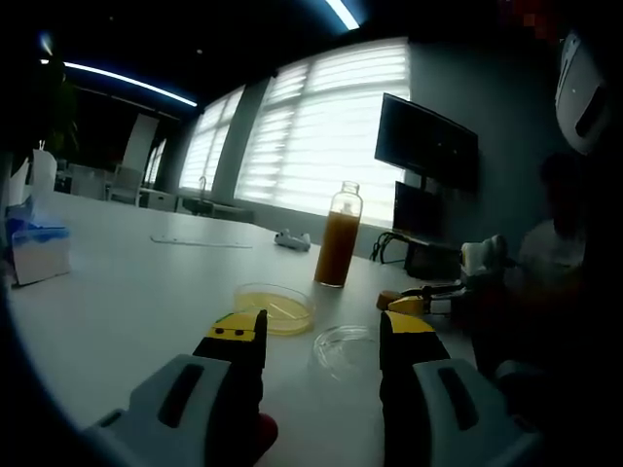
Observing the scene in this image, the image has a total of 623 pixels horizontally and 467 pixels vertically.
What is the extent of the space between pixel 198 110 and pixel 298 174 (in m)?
3.59

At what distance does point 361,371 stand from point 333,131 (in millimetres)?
1783

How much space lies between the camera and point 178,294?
0.711 ft

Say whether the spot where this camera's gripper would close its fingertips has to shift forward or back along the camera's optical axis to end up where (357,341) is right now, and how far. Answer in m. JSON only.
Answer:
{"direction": "forward", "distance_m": 0.084}

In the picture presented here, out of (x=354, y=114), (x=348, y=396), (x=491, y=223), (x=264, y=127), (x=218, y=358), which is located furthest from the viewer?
(x=264, y=127)

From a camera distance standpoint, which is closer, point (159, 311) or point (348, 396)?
point (348, 396)

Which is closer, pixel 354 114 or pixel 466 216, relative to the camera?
pixel 466 216

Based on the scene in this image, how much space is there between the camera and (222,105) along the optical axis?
3.12 meters

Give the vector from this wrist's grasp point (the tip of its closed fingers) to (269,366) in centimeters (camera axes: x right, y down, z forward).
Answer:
(-3.8, 6.5, 1.6)

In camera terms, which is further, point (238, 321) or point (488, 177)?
point (488, 177)

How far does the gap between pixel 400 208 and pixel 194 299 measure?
2.969ft

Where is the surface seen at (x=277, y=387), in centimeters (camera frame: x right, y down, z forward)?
(-3.0, 12.0, 11.8)

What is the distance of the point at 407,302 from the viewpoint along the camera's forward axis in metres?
0.27

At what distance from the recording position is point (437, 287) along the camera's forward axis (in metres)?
0.29

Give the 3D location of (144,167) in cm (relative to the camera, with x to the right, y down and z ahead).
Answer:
(-450.6, -156.5, 378.6)

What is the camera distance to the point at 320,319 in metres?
0.25

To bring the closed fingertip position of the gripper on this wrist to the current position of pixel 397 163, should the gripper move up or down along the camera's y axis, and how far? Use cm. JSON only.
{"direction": "up", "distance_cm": 34.3}

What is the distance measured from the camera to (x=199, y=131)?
3.48m

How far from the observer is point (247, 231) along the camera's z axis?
3.003ft

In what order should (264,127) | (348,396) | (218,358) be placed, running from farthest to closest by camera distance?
(264,127) > (348,396) > (218,358)

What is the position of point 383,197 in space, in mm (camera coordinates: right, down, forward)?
(449, -205, 1357)

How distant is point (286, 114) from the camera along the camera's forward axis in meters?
2.04

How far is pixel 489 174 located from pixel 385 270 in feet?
2.98

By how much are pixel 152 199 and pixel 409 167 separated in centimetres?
330.9

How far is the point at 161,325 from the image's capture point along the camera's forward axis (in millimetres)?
144

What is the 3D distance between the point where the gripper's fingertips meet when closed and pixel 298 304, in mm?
155

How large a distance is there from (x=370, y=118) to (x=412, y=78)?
1.735ft
